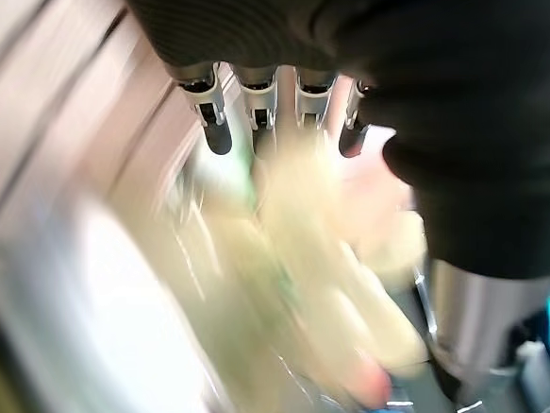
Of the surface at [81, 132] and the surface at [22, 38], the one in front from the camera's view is the surface at [22, 38].
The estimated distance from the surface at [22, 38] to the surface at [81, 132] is 132mm.
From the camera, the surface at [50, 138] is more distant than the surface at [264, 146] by 199mm.
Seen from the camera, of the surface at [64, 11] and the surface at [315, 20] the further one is the surface at [64, 11].
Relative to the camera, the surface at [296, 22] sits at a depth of 71mm.
